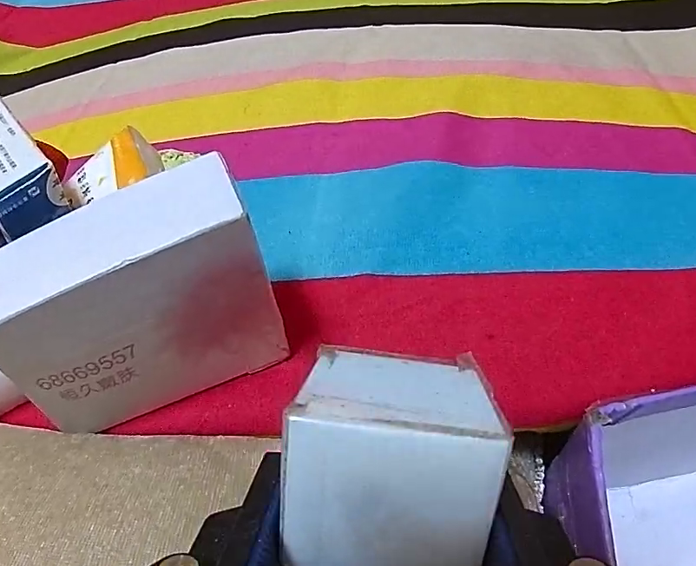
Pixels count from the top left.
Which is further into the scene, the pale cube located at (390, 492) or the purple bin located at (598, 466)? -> The purple bin
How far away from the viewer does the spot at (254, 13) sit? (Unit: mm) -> 389 millimeters
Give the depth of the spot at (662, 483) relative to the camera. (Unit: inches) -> 9.2 inches
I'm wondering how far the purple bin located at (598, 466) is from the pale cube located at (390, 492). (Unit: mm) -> 88 millimeters
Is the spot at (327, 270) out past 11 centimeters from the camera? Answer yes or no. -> Yes
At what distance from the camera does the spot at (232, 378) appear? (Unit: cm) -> 18.0 centimeters
